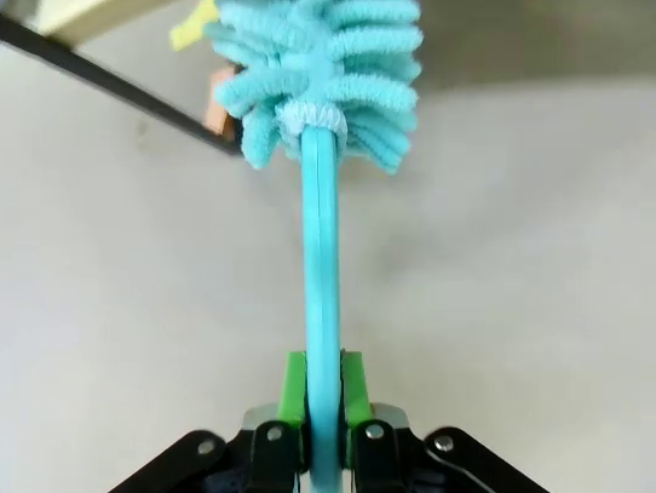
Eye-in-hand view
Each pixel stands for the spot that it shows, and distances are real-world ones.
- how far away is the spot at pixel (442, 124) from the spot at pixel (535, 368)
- That's roughly 14.1cm.
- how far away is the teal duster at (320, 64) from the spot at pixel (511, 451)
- That's roughly 21.5cm.
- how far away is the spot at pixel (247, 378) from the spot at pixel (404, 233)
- That's roughly 12.4cm.
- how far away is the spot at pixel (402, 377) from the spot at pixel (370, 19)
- That's roughly 17.8cm.
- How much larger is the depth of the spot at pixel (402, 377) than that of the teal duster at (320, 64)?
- It's 11.3cm farther away.
